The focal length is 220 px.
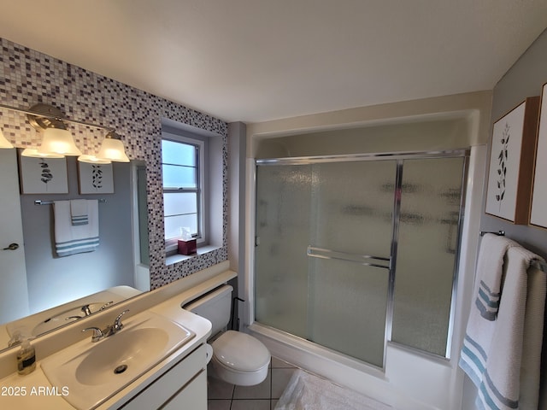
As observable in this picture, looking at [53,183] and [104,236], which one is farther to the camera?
[104,236]

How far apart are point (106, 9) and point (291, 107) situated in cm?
116

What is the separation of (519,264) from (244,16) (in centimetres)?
135

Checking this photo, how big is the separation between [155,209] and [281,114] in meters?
1.24

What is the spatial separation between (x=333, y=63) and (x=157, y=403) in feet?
5.98

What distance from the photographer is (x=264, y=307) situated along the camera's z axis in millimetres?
2324

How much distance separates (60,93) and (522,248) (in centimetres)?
219

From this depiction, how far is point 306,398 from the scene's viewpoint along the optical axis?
1733mm

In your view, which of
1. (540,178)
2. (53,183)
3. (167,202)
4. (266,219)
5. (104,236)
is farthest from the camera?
(266,219)

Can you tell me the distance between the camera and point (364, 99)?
4.94 ft

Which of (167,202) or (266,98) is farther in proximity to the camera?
(167,202)

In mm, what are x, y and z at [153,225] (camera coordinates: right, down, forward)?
(-852, 143, 1566)

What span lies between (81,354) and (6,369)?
250mm

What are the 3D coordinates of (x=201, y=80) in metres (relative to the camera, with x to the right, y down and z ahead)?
(-0.42, -0.72, 1.27)

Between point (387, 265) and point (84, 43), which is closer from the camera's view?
point (84, 43)

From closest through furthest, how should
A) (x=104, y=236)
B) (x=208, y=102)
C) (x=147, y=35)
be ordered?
(x=147, y=35)
(x=104, y=236)
(x=208, y=102)

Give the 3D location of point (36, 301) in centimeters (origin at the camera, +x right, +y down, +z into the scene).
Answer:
(-115, 47, 107)

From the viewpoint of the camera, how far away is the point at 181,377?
1158 mm

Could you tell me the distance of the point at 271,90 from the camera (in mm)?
1389

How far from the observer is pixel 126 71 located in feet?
3.91

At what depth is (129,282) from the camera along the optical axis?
4.72 ft

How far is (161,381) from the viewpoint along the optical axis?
105 centimetres

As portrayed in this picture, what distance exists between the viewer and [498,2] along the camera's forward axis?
702 mm
